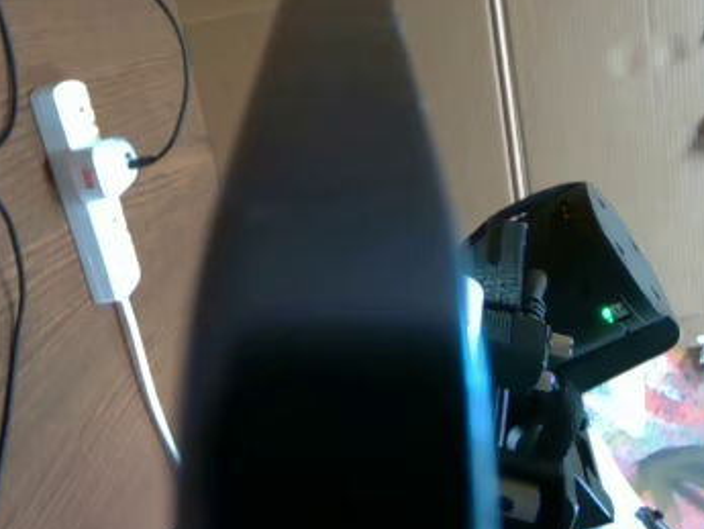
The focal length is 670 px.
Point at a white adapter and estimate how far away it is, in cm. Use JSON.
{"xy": [88, 158], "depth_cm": 56.6}
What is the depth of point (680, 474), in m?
1.071
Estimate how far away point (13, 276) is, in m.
0.512
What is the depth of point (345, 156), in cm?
5.8
